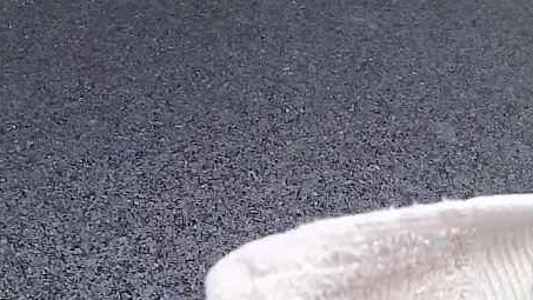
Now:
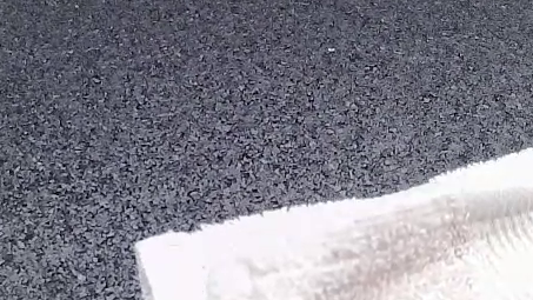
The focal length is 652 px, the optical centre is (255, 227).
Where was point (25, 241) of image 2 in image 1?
out of view
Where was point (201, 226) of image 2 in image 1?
out of view
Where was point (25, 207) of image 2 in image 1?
out of view
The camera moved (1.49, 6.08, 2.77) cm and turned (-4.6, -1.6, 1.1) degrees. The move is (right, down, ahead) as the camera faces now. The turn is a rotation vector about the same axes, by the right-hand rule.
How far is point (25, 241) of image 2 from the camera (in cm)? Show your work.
Same point in image 1: out of view, so can't triangulate
Estimated depth ~ 18.8 cm
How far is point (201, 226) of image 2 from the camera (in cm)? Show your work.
Same point in image 1: out of view, so can't triangulate
Estimated depth ~ 19.6 cm
